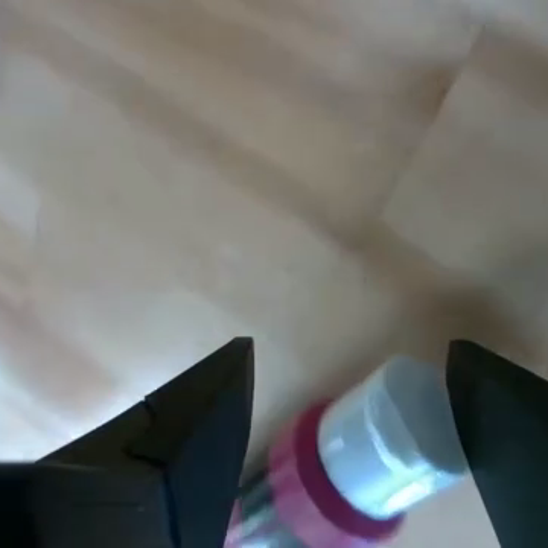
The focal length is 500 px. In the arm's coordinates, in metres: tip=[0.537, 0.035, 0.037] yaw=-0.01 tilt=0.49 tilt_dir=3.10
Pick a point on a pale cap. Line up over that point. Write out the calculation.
Pale cap: at (360, 455)
Going straight down, the gripper lands at: (377, 349)
Offset right in the picture ≈ 0.005 m, after correcting for the viewing angle (in raw pixels, the point is left of the landing spot)
Offset up in the picture ≈ -0.013 m
Picture right, in the arm's axes = (cos(yaw), sin(yaw)) = (cos(-0.01), sin(-0.01)) = (1.000, -0.010)
Picture up, in the arm's axes = (-sin(yaw), cos(yaw)) = (0.010, 1.000)
Move = offset right × picture right + offset up × picture up = 0.005 × (1.000, -0.010) + (-0.013) × (0.010, 1.000) = (0.005, -0.013) m
New position = tip + move = (0.537, 0.035) + (0.005, -0.013) = (0.542, 0.022) m
Length of the move = √(0.005² + (-0.013)²) = 0.014 m
Lined up before moving (within 0.02 m)? 0.014 < 0.02, so yes
